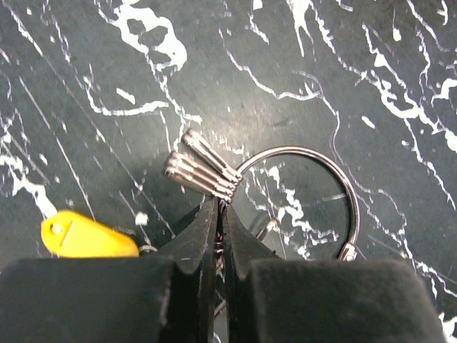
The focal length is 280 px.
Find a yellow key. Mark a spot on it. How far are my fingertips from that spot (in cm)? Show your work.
Where the fingertips would meet: at (219, 209), depth ≈ 14.9 cm
Yellow key: at (70, 235), depth ≈ 13.1 cm
Ahead = object depth − fingertip depth = 13.1 − 14.9 = -1.8 cm
Right of the fingertips ≈ -7.0 cm
Down from the fingertips ≈ 1.0 cm
Straight-line distance = √(ahead² + right² + down²) = √((-1.8)² + (-7.0)² + 1.0²) = 7.3 cm
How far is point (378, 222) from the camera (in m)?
0.167
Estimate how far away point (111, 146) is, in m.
0.144
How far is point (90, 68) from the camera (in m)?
0.143
